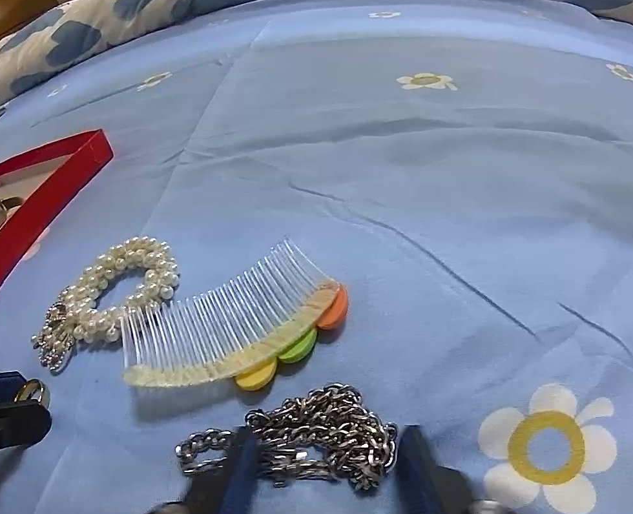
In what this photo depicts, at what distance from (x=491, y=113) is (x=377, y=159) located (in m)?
0.11

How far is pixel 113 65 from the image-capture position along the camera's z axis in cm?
60.0

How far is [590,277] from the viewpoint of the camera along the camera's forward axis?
141 mm

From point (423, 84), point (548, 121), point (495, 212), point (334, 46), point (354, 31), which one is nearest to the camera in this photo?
point (495, 212)

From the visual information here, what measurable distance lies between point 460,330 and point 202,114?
28.1 centimetres

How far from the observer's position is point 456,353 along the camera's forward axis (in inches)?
4.96

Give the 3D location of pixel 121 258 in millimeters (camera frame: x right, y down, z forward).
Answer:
(-96, -3, 181)

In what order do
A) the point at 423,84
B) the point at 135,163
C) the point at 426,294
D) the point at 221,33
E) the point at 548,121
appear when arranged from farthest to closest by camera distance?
the point at 221,33 > the point at 423,84 > the point at 135,163 > the point at 548,121 > the point at 426,294

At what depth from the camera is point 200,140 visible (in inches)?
11.12

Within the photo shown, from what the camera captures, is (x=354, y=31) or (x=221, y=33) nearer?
(x=354, y=31)

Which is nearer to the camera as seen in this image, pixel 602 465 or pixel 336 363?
pixel 602 465

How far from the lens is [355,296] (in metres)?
0.15

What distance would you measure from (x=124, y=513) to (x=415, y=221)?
0.17m

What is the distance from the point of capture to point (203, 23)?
0.69 m

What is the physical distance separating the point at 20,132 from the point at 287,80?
455 millimetres

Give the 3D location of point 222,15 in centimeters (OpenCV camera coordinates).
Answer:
(-19.0, -50.9, 69.9)

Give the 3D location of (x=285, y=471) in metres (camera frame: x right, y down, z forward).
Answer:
(-0.010, 0.063, 0.105)

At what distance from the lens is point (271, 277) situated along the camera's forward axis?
0.17m

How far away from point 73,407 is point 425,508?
0.14 m

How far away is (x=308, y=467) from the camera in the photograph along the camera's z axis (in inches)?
4.15

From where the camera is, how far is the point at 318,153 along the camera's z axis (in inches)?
9.43

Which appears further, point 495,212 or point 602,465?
point 495,212

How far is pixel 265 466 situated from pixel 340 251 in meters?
0.10
